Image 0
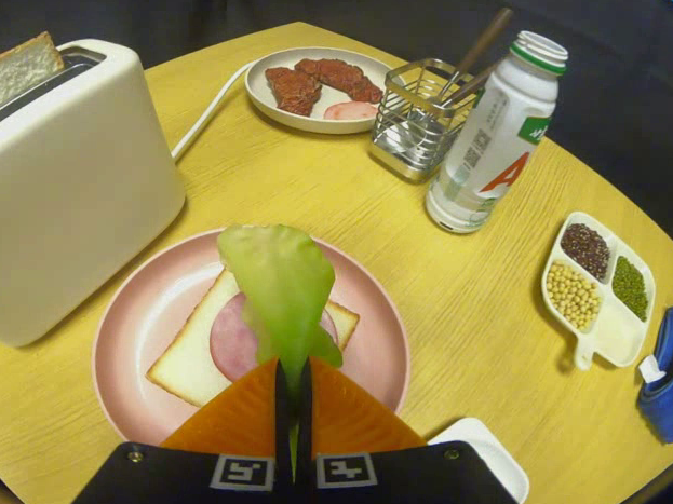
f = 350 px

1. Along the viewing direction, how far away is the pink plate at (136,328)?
21.7 centimeters
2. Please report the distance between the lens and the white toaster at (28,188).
13.3 centimeters
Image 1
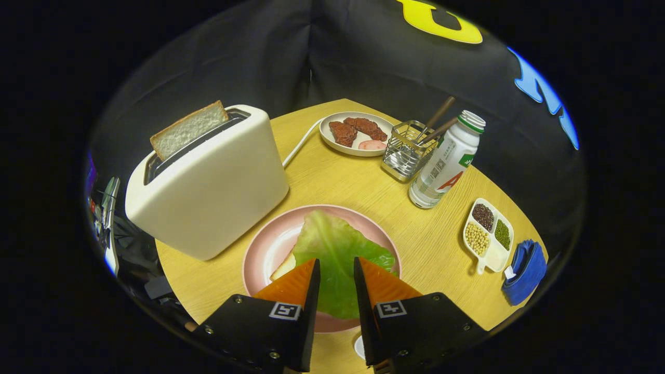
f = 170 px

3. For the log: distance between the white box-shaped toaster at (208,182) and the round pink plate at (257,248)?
12.3 centimeters
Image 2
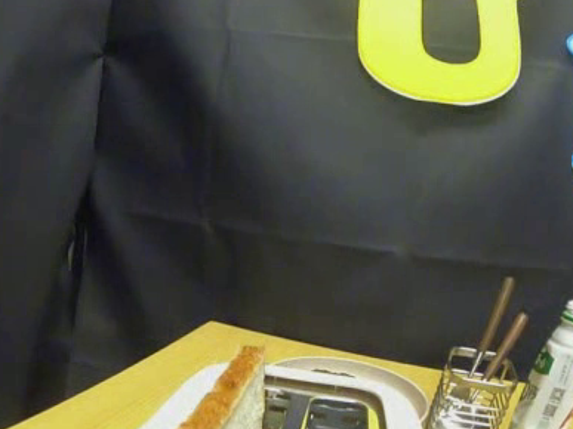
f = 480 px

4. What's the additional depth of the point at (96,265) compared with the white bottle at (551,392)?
48.9 centimeters
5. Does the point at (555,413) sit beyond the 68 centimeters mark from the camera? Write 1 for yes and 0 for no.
0
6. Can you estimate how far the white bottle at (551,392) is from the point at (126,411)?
41.7 centimeters
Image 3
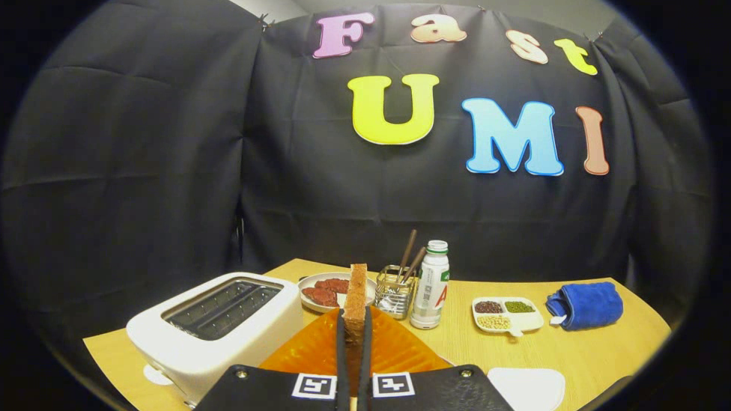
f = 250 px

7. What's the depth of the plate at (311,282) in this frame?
59.9 centimeters
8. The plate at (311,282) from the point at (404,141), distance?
55.9 centimeters
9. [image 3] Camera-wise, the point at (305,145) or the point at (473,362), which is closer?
The point at (473,362)
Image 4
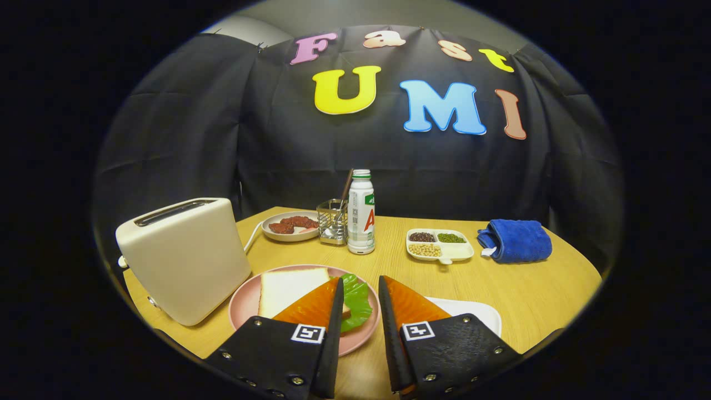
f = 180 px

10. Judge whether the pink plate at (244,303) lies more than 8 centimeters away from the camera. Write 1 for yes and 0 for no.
1
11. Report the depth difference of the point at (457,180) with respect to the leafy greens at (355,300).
41.4 centimeters
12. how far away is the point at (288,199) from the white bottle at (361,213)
53.0 centimeters
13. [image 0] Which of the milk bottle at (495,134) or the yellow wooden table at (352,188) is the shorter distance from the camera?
The milk bottle
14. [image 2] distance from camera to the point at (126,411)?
42.7 centimeters
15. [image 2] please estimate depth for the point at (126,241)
85.0 centimeters
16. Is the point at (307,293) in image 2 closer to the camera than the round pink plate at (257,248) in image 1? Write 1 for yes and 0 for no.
0
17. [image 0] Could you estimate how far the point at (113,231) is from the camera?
21.3 centimeters
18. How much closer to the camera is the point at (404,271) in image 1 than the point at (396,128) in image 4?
41.1 centimeters
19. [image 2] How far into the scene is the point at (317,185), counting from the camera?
77.3 centimeters
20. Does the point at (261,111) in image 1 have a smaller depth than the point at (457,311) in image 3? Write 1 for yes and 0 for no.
1
